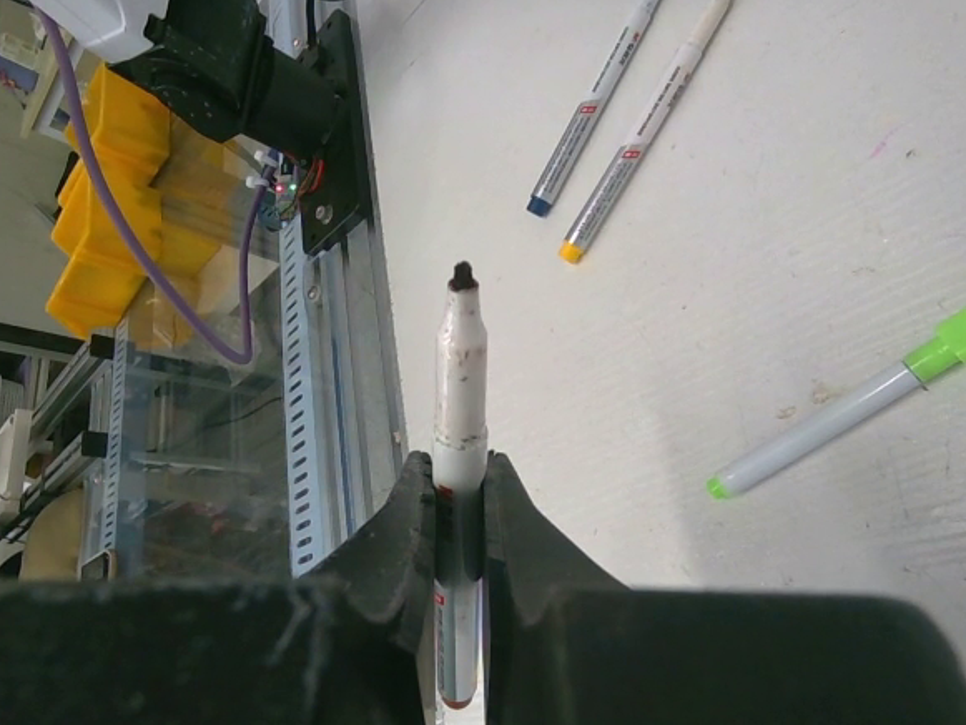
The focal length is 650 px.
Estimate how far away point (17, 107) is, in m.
2.510
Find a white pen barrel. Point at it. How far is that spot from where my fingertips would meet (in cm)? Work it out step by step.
Where the fingertips would meet: at (463, 467), depth ~ 14.9 cm
White pen barrel: at (897, 381), depth ~ 19.1 cm
Ahead = object depth - fingertip depth = 19.1 - 14.9 = 4.2 cm
Right of the fingertips ~ 12.9 cm
Down from the fingertips ~ -2.0 cm
Distance = sqrt(ahead**2 + right**2 + down**2) = sqrt(4.2**2 + 12.9**2 + (-2.0)**2) = 13.7 cm
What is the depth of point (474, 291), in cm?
9.7
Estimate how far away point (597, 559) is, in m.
0.259
